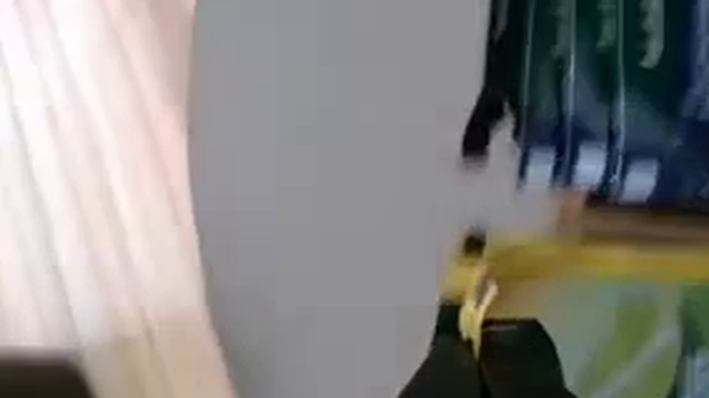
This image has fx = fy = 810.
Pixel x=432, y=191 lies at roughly 234 millimeters from the camera.
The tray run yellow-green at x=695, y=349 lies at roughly 126 millimeters from the camera.
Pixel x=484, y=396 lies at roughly 86 millimeters from the camera.
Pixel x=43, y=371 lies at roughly 358 millimeters from the camera.
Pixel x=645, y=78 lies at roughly 119 millimeters from the camera.
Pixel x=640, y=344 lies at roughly 123 millimeters from the camera.
